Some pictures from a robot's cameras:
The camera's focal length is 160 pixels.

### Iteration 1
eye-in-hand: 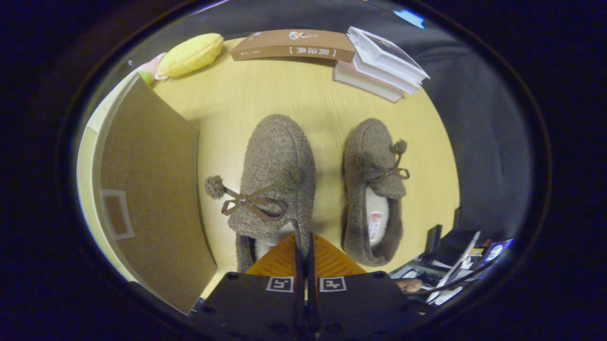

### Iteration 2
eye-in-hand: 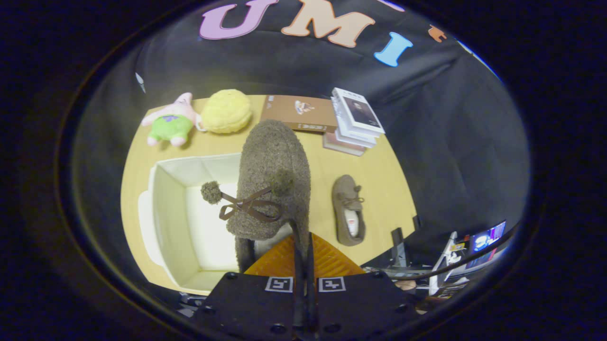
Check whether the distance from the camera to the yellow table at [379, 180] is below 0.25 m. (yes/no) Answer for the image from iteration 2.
no

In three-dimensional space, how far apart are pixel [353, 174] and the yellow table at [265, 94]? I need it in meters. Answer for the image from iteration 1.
Best guess: 0.213 m.

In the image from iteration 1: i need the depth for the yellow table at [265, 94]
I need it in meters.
Close to 0.232 m.

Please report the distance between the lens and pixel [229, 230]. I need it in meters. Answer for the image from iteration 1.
I'd estimate 0.186 m.

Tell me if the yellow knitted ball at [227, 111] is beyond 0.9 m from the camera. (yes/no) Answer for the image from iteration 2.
no

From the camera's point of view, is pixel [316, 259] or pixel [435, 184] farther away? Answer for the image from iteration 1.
I think pixel [435, 184].

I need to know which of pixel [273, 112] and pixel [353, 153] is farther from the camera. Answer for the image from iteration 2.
That's pixel [353, 153].

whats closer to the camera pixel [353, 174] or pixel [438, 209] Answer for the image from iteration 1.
Should be pixel [353, 174].

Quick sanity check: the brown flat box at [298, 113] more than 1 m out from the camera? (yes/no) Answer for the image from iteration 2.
no

